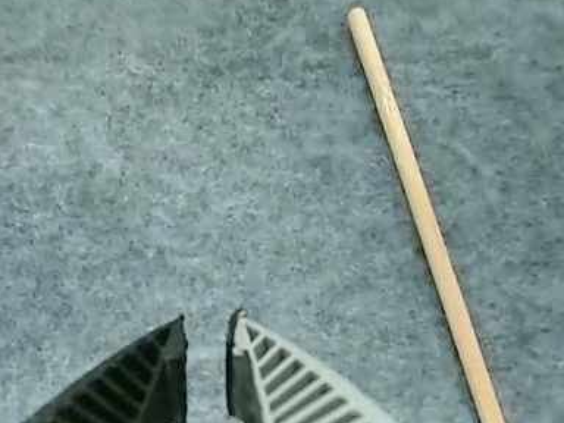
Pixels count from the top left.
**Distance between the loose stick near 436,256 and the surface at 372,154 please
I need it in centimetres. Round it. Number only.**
3

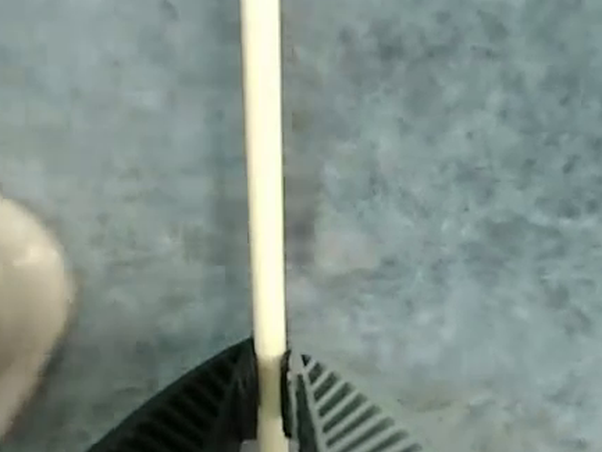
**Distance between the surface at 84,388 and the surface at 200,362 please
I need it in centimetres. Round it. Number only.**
3

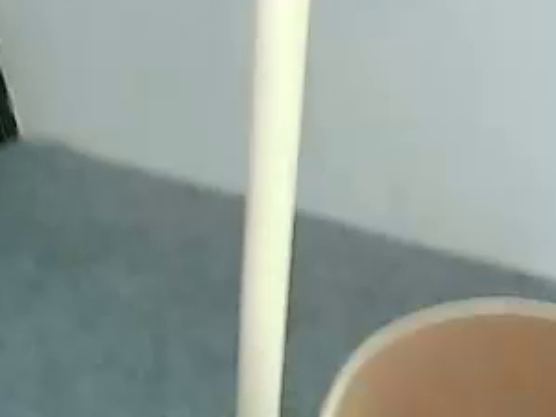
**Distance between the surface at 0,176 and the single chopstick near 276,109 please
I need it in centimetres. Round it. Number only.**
62

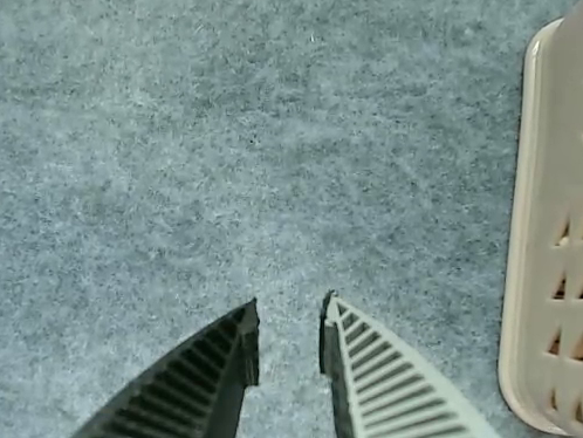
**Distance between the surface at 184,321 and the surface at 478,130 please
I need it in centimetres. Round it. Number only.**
12

